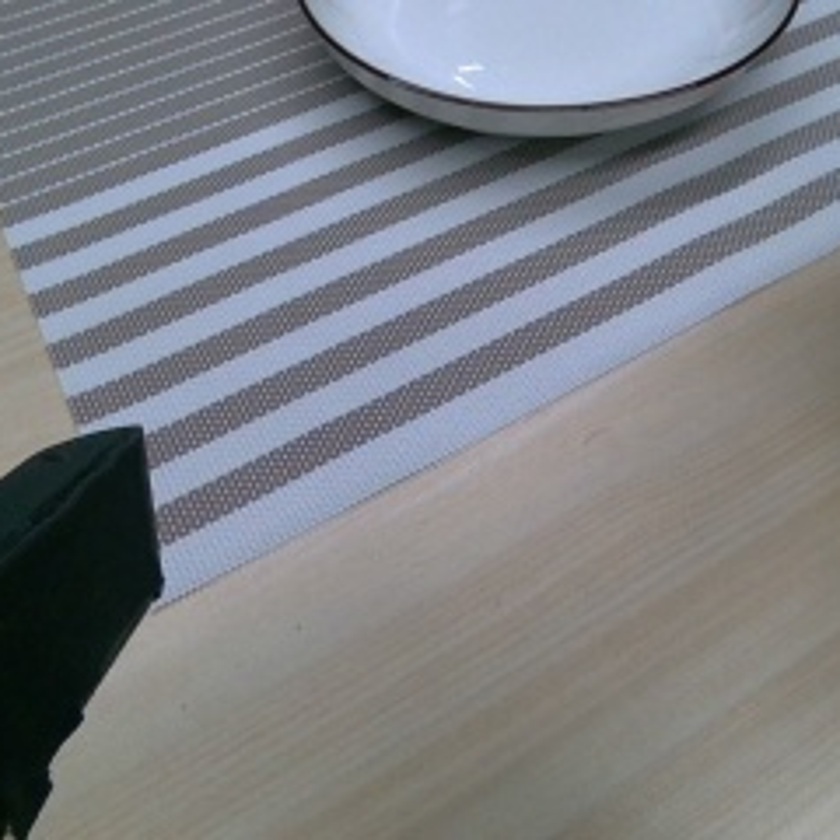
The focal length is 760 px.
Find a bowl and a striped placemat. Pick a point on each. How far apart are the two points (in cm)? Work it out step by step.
Bowl: at (526, 68), depth ≈ 28.0 cm
Striped placemat: at (330, 278), depth ≈ 23.8 cm
Gap in the image plane ≈ 10.9 cm
Depth gap = 28.0 − 23.8 = 4.2 cm
Distance = √(gap in the image plane² + depth gap²) = √(10.9² + 4.2²) = 11.7 cm
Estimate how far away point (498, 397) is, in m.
0.21
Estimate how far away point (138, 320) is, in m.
0.23
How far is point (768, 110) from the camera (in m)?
0.27
